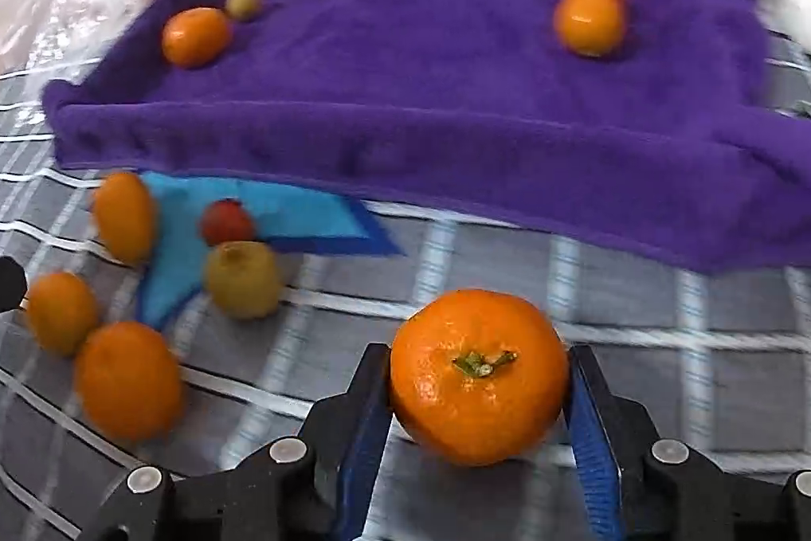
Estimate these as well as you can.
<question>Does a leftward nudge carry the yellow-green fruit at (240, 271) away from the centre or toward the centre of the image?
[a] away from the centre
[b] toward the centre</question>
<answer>[a]</answer>
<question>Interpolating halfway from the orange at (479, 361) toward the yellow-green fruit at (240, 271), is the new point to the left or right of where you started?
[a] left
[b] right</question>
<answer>[a]</answer>
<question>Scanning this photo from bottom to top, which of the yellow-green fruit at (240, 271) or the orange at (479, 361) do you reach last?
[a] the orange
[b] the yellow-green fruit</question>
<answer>[b]</answer>
